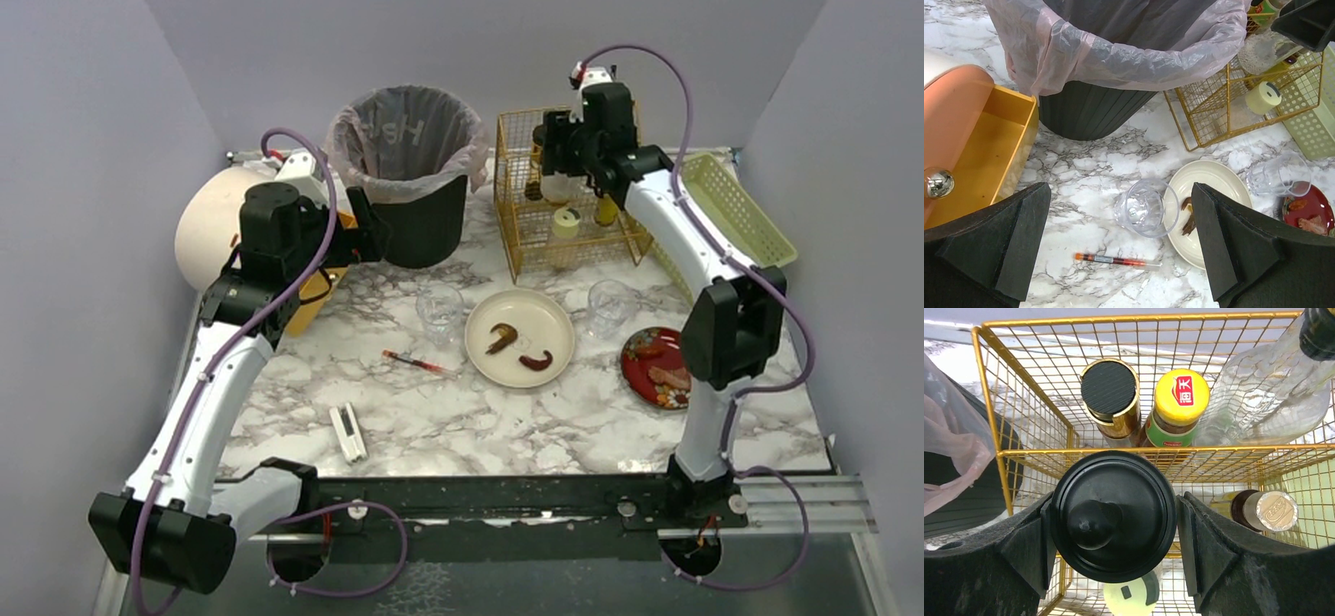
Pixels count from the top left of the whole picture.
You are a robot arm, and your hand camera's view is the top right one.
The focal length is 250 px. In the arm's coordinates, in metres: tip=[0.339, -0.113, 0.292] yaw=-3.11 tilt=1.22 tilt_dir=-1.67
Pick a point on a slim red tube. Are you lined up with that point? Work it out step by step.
Slim red tube: at (1113, 260)
Where the gripper would land if lowered straight down: (1067, 221)
Offset right in the image: about 0.075 m
Offset up in the image: about -0.058 m
Image right, in the arm's axes = (cos(yaw), sin(yaw)) = (cos(-3.11), sin(-3.11)) = (-1.000, -0.032)
Image up, in the arm's axes = (-sin(yaw), cos(yaw)) = (0.032, -1.000)
Move = offset right * image right + offset up * image up = 0.075 * (-1.000, -0.032) + (-0.058) * (0.032, -1.000) = (-0.077, 0.056) m
New position = tip + move = (0.339, -0.113) + (-0.077, 0.056) = (0.262, -0.057) m
Length of the move = sqrt((-0.077)^2 + 0.056^2) = 0.095 m
Lined up (within 0.02 m)? 0.095 >= 0.02, so no
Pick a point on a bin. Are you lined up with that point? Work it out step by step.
Bin: at (1091, 110)
Where the gripper would land if lowered straight down: (1067, 221)
Offset right in the image: about 0.002 m
Offset up in the image: about 0.119 m
Image right, in the arm's axes = (cos(yaw), sin(yaw)) = (cos(-3.11), sin(-3.11)) = (-1.000, -0.032)
Image up, in the arm's axes = (-sin(yaw), cos(yaw)) = (0.032, -1.000)
Move = offset right * image right + offset up * image up = 0.002 * (-1.000, -0.032) + 0.119 * (0.032, -1.000) = (0.002, -0.119) m
New position = tip + move = (0.339, -0.113) + (0.002, -0.119) = (0.341, -0.232) m
Length of the move = sqrt(0.002^2 + (-0.119)^2) = 0.119 m
Lined up (within 0.02 m)? 0.119 >= 0.02, so no
